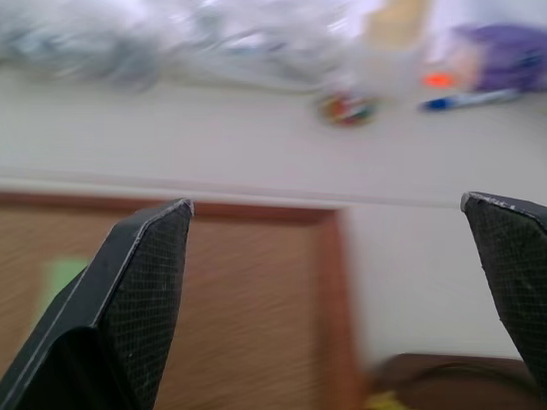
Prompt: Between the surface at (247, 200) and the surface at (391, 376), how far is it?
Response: ~15.3 centimetres

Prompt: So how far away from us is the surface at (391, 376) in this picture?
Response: ~17.0 centimetres

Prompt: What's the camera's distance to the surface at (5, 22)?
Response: ~46.0 centimetres

